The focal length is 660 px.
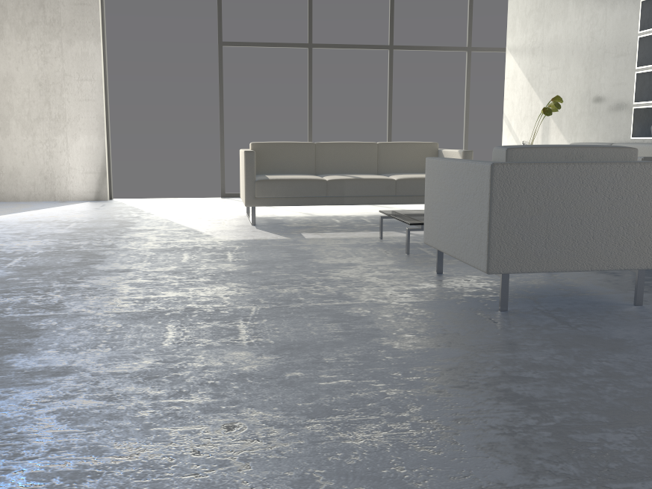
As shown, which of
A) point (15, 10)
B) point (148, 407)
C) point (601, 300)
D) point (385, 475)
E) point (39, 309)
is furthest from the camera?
point (15, 10)

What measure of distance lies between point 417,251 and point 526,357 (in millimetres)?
1972

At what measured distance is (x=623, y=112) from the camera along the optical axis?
5.02 metres

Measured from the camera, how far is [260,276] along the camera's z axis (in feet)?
10.9

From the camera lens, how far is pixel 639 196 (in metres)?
2.69

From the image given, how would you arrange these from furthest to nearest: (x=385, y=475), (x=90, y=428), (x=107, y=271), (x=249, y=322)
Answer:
(x=107, y=271) > (x=249, y=322) > (x=90, y=428) > (x=385, y=475)

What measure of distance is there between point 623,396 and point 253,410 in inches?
39.1

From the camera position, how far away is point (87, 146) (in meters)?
7.18

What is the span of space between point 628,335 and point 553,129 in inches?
159

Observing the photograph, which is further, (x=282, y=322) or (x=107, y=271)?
(x=107, y=271)

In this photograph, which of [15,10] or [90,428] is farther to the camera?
[15,10]

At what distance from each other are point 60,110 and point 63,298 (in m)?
4.89

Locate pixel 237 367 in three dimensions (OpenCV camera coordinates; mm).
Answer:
(-267, 373, 2001)

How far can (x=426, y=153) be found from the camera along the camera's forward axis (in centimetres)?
601

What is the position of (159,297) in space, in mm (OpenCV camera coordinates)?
(-726, 231, 2870)

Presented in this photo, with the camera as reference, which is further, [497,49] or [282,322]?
[497,49]

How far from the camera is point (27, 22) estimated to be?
6.88m

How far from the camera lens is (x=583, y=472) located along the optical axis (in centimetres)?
139

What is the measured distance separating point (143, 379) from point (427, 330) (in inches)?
40.6

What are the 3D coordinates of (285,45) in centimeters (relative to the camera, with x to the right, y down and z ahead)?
(-46, -228, 754)

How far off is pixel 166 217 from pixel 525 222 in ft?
12.5

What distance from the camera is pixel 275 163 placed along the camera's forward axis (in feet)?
19.0

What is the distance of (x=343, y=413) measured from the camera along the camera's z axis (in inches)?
65.9
